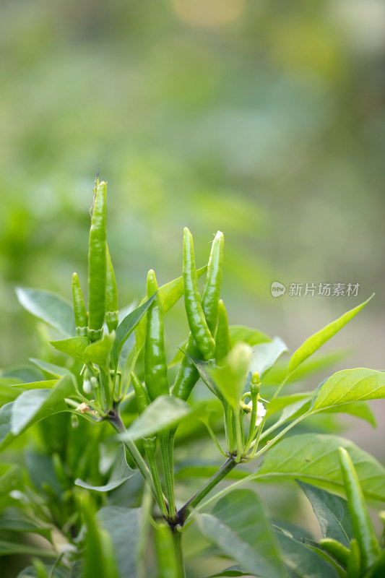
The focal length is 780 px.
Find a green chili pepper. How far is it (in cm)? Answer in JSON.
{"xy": [210, 315], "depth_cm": 32.3}
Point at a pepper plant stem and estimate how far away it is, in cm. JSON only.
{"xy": [133, 453], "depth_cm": 31.4}
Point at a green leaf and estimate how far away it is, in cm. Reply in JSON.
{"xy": [322, 337], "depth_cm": 32.6}
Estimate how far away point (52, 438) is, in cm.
42.2
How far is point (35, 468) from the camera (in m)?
0.42
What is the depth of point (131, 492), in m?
0.41
